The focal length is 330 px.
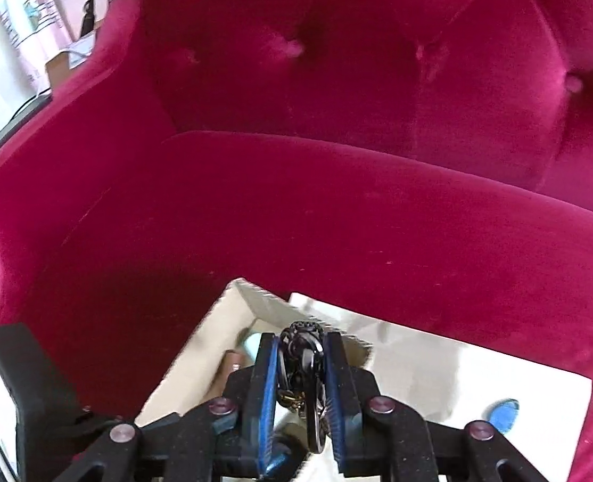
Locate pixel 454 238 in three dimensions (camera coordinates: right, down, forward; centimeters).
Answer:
(16.1, -0.3, 30.8)

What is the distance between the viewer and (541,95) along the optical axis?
0.867 feet

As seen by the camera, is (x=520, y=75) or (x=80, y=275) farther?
(x=80, y=275)

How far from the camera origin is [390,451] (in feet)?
0.195

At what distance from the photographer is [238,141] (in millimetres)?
487

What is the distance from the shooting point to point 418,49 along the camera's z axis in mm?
306

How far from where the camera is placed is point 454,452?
6.1 centimetres

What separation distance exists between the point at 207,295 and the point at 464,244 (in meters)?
0.268

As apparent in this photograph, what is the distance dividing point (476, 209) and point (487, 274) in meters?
0.084

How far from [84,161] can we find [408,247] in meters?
0.492

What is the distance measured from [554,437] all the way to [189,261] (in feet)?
1.340

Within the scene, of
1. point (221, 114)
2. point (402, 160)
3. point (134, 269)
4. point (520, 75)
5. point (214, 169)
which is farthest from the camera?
point (221, 114)

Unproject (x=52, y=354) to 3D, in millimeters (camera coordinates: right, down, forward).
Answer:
(-307, 137, 310)

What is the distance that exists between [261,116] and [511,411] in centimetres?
49.0

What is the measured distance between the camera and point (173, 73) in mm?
494

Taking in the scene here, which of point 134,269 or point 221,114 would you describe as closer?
point 134,269

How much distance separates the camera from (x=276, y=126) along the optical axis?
18.88 inches

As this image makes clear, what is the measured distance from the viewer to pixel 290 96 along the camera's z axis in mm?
432

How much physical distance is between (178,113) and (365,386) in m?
0.592

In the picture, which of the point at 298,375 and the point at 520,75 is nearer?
the point at 298,375

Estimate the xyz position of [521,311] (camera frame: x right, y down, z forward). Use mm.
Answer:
(208, 63, 246)

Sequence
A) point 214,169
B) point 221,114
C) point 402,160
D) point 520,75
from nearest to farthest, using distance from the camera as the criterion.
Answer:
point 520,75 < point 402,160 < point 214,169 < point 221,114

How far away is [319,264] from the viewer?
12.60 inches
